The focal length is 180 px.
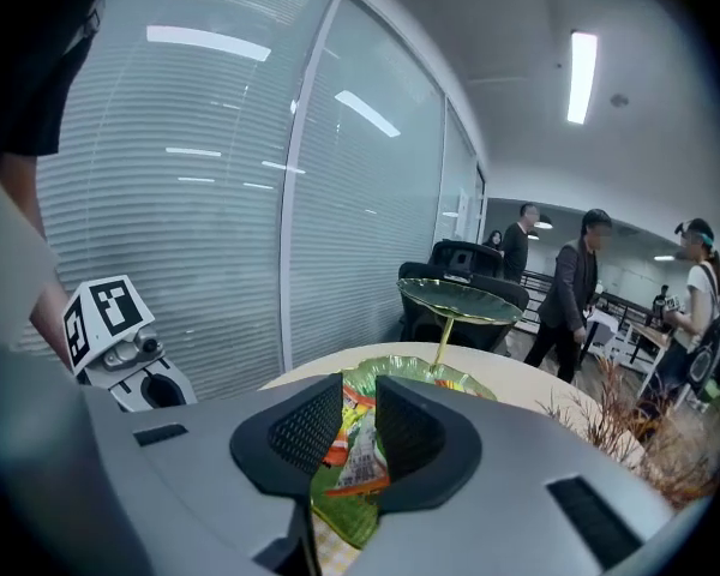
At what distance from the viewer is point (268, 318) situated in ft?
1.824

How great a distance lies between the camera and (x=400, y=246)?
97.6cm

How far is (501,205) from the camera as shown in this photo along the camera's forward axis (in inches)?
101.07

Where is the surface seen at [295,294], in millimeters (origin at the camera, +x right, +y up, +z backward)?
(-221, -23, -603)

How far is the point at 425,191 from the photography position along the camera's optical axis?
1.034m

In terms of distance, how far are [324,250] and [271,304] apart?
0.863 ft

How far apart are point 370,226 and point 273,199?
1.407 ft

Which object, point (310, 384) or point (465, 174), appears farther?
point (465, 174)

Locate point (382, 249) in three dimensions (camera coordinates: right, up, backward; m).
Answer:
(0.109, 0.192, -0.873)

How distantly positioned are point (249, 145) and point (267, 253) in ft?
1.041

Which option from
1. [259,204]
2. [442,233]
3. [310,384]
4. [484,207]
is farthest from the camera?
[484,207]

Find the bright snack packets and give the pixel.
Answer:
(360, 455)

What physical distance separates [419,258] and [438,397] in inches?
46.78

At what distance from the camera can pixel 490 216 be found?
8.919 feet

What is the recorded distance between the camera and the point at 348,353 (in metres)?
0.533

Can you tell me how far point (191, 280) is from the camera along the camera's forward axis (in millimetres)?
369

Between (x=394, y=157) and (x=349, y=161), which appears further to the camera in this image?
(x=394, y=157)

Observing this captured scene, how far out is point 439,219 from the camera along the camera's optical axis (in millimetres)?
1278
